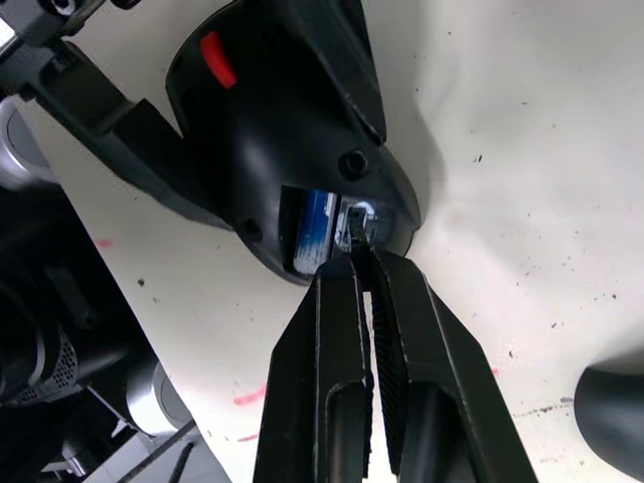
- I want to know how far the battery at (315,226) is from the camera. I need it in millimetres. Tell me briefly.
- In this image, the depth of the battery at (315,226) is roughly 130 millimeters.
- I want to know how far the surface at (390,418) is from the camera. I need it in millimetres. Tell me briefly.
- In this image, the depth of the surface at (390,418) is roughly 67 millimeters.
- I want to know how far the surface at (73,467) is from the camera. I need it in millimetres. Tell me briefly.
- In this image, the depth of the surface at (73,467) is roughly 454 millimeters.
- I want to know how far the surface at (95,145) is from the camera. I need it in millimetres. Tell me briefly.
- In this image, the depth of the surface at (95,145) is roughly 112 millimeters.
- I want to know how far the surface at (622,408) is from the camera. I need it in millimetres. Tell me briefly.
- In this image, the depth of the surface at (622,408) is roughly 128 millimeters.
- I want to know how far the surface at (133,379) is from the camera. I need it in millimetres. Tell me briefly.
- In this image, the depth of the surface at (133,379) is roughly 319 millimeters.
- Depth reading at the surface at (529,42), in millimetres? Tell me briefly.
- The distance from the camera to the surface at (529,42) is 118 millimeters.
